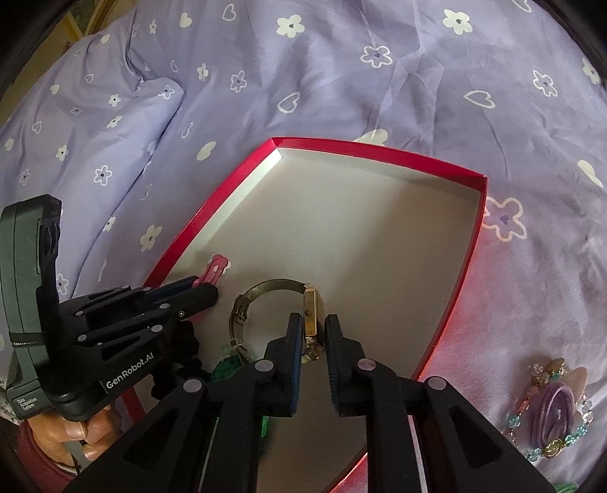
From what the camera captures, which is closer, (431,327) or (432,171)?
(431,327)

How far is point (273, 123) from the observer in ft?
0.88

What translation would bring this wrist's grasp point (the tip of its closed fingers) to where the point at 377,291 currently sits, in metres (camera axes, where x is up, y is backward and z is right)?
(0.018, -0.005, 0.040)

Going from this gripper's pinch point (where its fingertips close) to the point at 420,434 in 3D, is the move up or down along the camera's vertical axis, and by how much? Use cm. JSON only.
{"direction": "down", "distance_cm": 2.2}

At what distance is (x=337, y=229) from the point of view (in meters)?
0.17

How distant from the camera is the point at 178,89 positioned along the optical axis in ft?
1.26

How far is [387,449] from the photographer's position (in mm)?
41

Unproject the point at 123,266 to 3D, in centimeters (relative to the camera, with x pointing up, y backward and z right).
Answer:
(-0.8, -25.3, -26.1)

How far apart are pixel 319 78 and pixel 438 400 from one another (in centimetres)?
34.0

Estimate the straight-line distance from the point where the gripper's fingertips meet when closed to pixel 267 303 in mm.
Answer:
41

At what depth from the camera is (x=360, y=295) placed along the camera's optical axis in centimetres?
13.7

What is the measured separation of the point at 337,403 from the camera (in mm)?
67

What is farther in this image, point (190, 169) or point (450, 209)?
point (190, 169)

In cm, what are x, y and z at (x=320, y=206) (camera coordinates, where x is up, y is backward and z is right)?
(4.3, -18.4, 1.0)

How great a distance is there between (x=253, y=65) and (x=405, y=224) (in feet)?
1.17

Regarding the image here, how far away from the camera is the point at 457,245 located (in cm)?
12.5

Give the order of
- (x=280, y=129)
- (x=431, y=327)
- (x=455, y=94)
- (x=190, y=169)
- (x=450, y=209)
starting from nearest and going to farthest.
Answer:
1. (x=431, y=327)
2. (x=450, y=209)
3. (x=455, y=94)
4. (x=280, y=129)
5. (x=190, y=169)

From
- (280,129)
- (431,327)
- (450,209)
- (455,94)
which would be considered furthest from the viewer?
(280,129)

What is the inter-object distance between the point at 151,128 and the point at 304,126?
405 mm

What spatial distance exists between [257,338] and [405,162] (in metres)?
0.17

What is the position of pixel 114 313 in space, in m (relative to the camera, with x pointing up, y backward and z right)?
(-0.040, -0.125, -0.144)

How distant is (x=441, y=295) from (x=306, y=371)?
0.291 ft

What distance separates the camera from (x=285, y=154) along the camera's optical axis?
0.756 ft

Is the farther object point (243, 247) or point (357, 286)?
point (243, 247)

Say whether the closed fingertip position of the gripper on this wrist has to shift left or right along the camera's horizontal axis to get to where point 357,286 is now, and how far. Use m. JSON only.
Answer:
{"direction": "right", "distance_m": 0.029}

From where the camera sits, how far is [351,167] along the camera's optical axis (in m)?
0.19

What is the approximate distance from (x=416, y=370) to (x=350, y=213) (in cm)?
11.8
